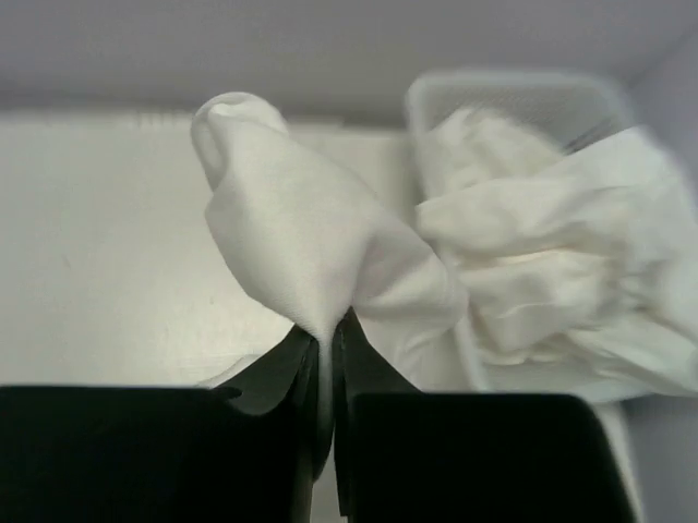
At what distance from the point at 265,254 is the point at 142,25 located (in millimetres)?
394

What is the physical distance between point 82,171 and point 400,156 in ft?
1.207

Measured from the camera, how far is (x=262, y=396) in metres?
0.074

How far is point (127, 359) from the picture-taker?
16.26 inches

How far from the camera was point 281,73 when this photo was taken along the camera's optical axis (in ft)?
1.533

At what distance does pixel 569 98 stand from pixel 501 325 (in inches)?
11.71

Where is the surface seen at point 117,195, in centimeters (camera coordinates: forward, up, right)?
(46.3, 7.9, -25.4)

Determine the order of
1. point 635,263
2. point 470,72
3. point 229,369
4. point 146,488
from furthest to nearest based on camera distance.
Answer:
1. point 470,72
2. point 635,263
3. point 229,369
4. point 146,488

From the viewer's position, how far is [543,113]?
49.7cm

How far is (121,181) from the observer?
46.9 cm

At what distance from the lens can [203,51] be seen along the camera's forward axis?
0.432 meters

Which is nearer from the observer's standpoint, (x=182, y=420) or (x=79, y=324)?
(x=182, y=420)

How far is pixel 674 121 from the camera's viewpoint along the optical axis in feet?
1.494

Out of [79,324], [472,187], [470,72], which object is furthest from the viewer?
[470,72]

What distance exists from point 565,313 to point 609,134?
26.6 cm

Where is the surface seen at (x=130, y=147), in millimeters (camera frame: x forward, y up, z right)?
(484, 138, -250)

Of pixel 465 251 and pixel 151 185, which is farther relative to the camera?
pixel 151 185

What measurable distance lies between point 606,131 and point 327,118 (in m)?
0.330

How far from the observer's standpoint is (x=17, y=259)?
426 mm

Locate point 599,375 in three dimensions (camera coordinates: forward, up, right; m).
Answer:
(0.383, -0.097, 0.227)

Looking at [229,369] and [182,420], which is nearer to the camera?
[182,420]

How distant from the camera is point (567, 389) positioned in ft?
1.249

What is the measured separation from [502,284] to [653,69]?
34.9cm
